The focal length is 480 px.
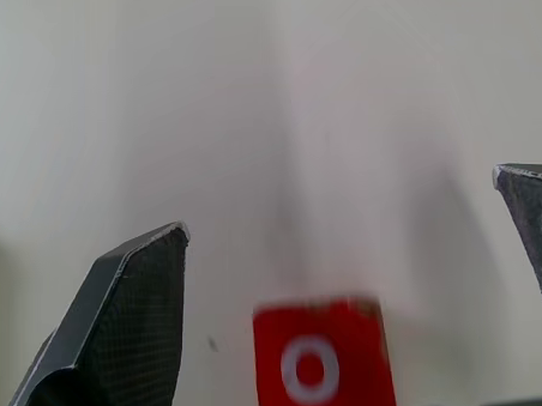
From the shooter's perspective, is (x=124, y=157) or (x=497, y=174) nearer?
(x=497, y=174)

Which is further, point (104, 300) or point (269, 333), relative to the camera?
point (269, 333)

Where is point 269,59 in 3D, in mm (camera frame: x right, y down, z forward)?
(0, -45, 146)

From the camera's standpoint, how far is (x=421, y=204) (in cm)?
12.9

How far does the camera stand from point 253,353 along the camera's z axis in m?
0.111

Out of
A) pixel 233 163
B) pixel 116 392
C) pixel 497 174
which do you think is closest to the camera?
pixel 116 392

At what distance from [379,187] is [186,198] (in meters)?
0.054

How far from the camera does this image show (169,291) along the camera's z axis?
0.091 m

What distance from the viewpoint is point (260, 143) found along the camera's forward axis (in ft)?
0.446

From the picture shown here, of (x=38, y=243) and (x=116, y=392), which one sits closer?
(x=116, y=392)

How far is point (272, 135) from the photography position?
0.137 meters

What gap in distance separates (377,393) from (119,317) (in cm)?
6.1

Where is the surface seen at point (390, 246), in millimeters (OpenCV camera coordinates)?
(32, 11, 124)

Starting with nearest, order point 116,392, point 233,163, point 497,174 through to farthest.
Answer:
point 116,392, point 497,174, point 233,163

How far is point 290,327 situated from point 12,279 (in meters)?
0.075

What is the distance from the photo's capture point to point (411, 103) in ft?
0.460

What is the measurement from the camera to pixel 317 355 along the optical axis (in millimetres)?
105

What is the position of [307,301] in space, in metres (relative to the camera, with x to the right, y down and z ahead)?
(0.009, 0.025, 0.118)

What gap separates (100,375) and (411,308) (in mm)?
78

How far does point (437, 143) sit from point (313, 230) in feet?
0.148

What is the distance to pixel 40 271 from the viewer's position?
4.97 inches

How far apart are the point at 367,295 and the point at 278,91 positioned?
0.065 metres

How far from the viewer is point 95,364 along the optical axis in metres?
0.065
